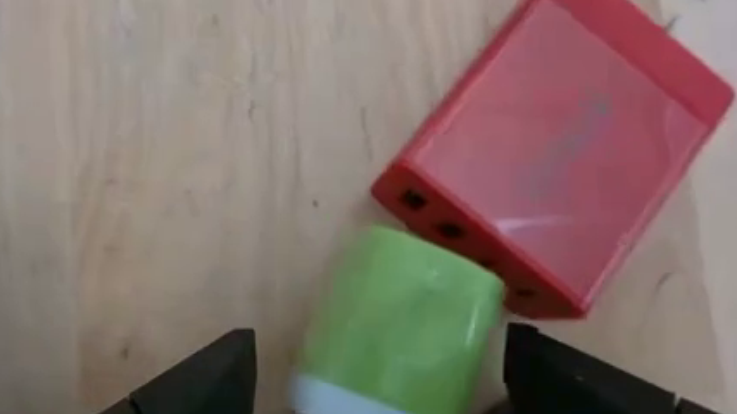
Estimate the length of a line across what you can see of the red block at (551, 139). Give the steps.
Physical size ≈ 4.2 cm
Edges: (468, 73), (650, 218)
Size in pixels = sqrt((650 - 468)^2 + (218 - 73)^2) = 233 px
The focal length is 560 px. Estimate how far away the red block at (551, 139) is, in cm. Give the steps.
Distance from the camera = focal length * physical size / size in pixels = 560 * 4.2 / 233 = 10.1 cm
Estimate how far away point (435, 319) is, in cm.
9.3
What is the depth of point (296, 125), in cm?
12.0
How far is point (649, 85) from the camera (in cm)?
10.3
